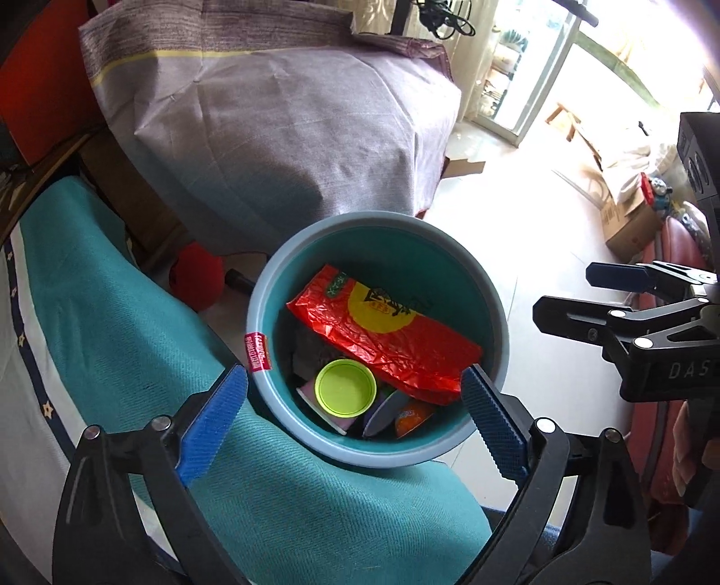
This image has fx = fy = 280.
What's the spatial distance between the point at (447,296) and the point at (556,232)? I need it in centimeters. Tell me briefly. Straight line: 105.4 cm.
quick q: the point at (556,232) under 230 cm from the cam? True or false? true
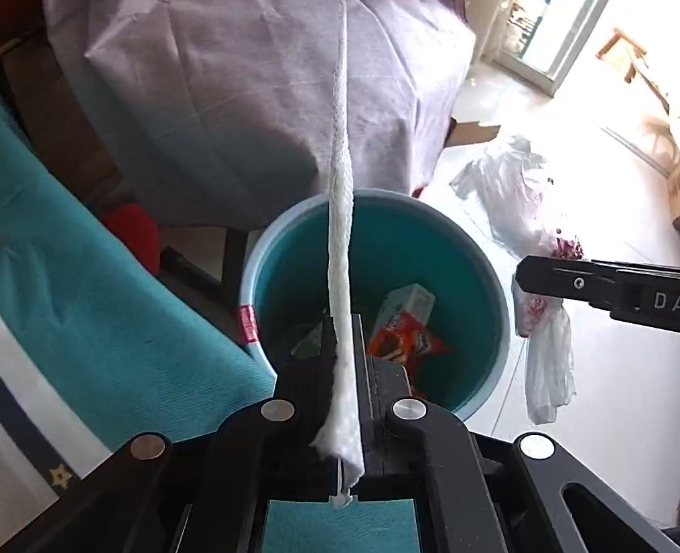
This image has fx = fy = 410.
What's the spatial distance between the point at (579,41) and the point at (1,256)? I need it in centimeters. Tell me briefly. Straight line: 177.6 cm.
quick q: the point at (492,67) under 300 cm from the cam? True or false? true
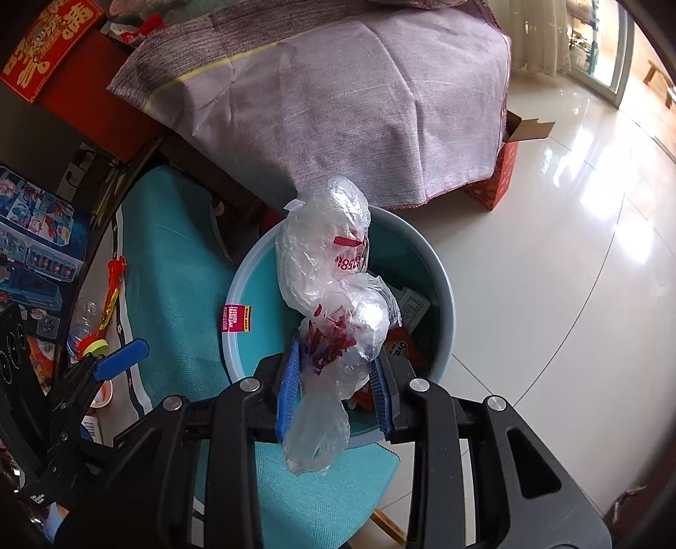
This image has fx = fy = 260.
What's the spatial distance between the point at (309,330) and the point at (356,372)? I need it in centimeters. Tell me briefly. Straight line: 2.6 cm.
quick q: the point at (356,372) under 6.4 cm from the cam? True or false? false
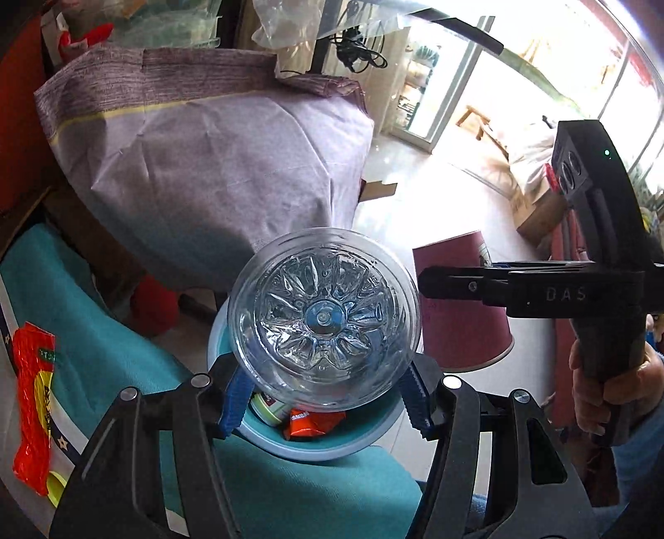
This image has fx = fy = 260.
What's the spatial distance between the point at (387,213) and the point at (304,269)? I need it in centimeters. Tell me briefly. Straight line: 101.7 cm.
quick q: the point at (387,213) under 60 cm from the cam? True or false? false
